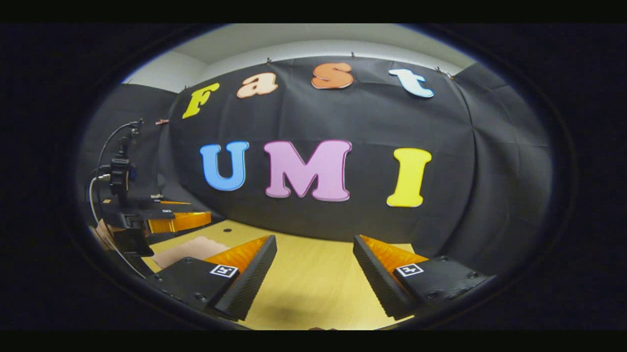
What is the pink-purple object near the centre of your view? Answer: A letter M
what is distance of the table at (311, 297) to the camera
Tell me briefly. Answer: Approximately 326 mm.
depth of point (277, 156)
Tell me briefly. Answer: Looks like 658 mm.
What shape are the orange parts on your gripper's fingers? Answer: They are roughly triangular, tapering to a point at the tip.
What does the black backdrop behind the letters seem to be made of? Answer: It seems to be made of fabric.
